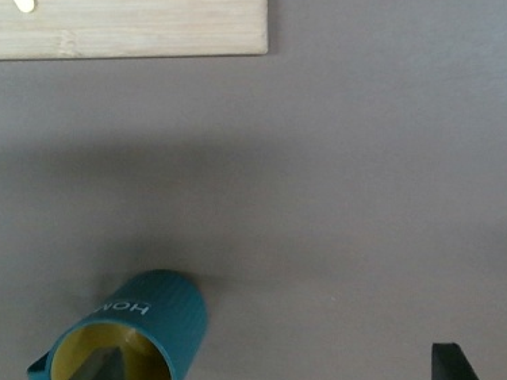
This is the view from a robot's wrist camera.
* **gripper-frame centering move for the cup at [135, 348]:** 0.119 m to the left / 0.103 m down
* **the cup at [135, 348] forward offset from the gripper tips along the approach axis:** 0.214 m
